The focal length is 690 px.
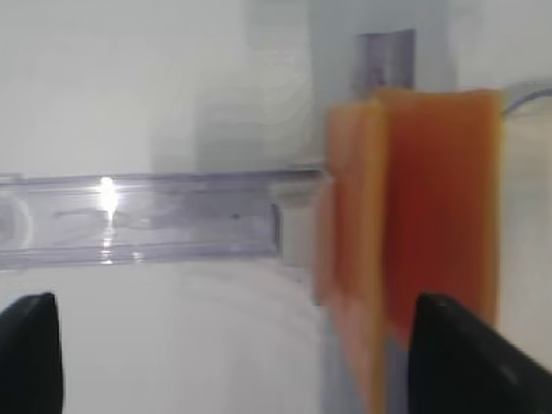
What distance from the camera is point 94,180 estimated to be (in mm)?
262

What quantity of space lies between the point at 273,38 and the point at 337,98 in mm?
34

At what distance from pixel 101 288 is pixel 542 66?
0.189 meters

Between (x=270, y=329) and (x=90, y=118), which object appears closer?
(x=90, y=118)

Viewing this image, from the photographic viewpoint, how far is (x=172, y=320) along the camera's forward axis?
275 millimetres

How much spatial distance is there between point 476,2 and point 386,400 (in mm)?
159

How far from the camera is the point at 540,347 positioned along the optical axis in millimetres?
287

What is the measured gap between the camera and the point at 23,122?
0.256 metres

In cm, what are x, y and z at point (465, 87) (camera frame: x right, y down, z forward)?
(7.2, -4.5, 26.4)

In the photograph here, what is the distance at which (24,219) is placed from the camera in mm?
263

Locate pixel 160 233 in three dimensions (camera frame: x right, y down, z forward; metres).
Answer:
(-0.045, 0.010, 0.268)

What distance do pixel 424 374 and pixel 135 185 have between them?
0.172 meters

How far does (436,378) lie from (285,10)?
0.581ft

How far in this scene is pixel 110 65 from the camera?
254 mm

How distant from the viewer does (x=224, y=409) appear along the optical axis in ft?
0.931

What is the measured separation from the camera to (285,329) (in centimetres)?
27.9

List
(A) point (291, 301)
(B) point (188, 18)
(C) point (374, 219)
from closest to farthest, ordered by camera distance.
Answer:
(C) point (374, 219) < (B) point (188, 18) < (A) point (291, 301)

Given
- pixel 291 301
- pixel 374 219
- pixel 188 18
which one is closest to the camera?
pixel 374 219

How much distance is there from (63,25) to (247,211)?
0.325 feet

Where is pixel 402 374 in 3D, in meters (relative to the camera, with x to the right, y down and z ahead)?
(0.050, 0.066, 0.283)

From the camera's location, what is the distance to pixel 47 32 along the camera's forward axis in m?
0.251

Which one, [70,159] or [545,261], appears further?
[545,261]
